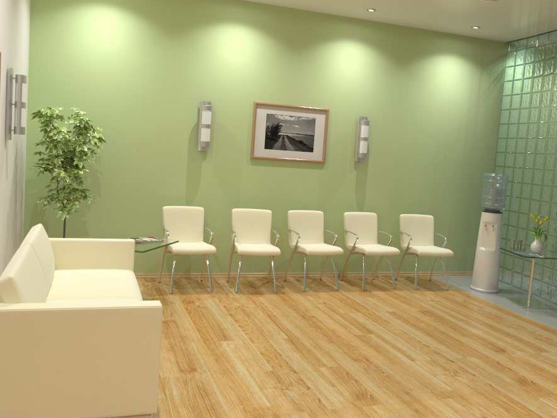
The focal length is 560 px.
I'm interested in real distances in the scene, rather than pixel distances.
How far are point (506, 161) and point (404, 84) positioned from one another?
6.08 feet

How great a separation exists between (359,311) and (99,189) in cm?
319

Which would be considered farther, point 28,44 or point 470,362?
point 28,44

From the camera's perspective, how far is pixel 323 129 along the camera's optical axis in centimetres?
711

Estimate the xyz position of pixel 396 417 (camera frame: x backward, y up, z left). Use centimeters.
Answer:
(-352, -131, -74)

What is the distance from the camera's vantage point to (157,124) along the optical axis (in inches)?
254

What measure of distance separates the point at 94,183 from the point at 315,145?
273 cm

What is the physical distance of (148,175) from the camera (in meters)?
6.49

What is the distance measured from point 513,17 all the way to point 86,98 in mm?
4991

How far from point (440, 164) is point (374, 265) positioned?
167cm

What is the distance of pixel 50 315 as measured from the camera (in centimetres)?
283

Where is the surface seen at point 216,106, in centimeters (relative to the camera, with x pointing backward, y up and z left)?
(-664, 122, 74)

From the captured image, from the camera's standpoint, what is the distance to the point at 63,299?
3.84 meters

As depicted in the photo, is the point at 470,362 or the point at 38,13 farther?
the point at 38,13

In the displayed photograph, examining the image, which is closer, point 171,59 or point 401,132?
point 171,59

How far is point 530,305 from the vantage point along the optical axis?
653 cm

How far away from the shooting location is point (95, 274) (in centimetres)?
449

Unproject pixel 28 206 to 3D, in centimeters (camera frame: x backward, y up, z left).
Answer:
(-612, 3, 273)

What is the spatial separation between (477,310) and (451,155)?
8.02 ft

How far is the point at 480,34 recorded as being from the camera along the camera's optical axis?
7.45m

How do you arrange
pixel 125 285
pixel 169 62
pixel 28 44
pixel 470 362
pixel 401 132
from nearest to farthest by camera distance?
pixel 125 285 → pixel 470 362 → pixel 28 44 → pixel 169 62 → pixel 401 132

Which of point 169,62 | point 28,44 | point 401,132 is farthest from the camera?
point 401,132

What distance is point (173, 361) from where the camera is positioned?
13.7 ft
